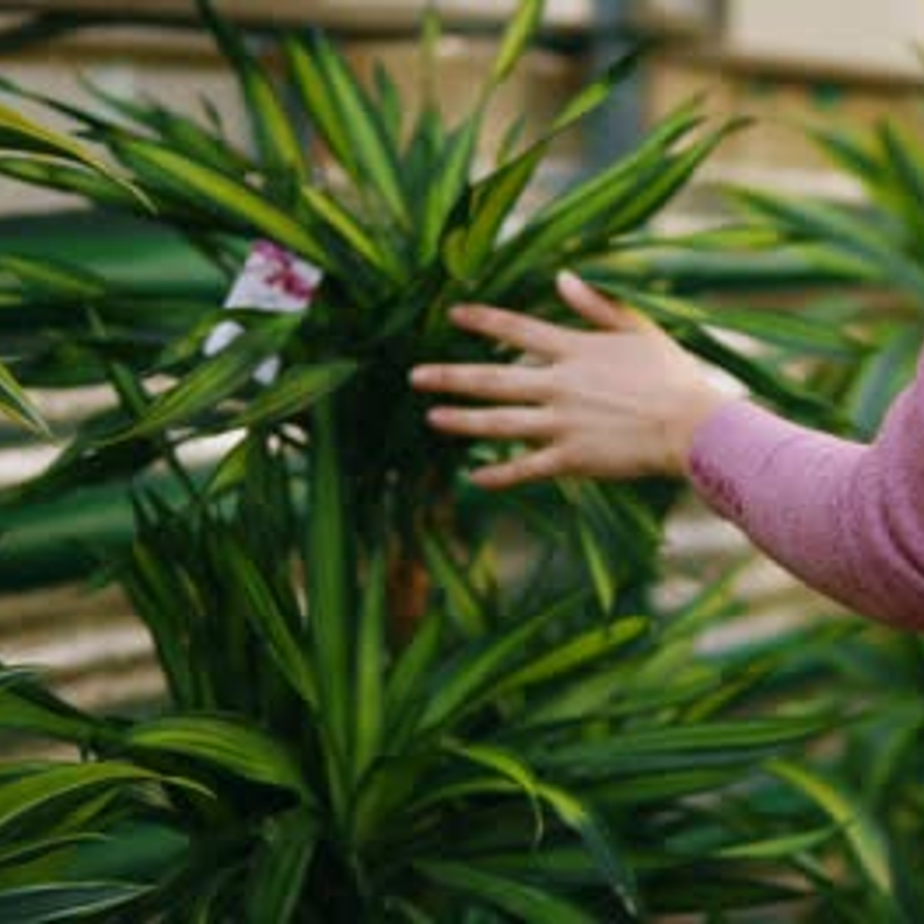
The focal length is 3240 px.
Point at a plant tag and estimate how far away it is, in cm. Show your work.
Pixel: (267, 295)
Edges: (215, 355), (292, 253)
Size in the image = √((292 − 215)² + (355 − 253)²) = 128 px
True size ≈ 6.0 cm
Depth = focal length × true size ÷ size in the image = 3240 × 6.0 ÷ 128 = 151.9 cm
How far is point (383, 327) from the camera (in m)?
1.528
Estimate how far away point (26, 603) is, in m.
1.795
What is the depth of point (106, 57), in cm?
184.4
